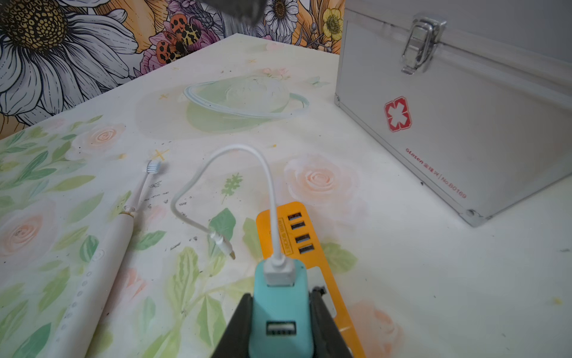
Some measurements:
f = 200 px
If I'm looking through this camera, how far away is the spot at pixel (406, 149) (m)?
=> About 0.239 m.
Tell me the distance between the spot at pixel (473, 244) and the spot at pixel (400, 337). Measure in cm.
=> About 11.0 cm.
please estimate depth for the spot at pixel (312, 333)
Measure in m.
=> About 0.069 m.
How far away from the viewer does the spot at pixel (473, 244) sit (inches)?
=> About 7.3 in.
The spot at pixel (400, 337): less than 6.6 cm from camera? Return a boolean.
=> False
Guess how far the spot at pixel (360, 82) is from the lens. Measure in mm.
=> About 274 mm.
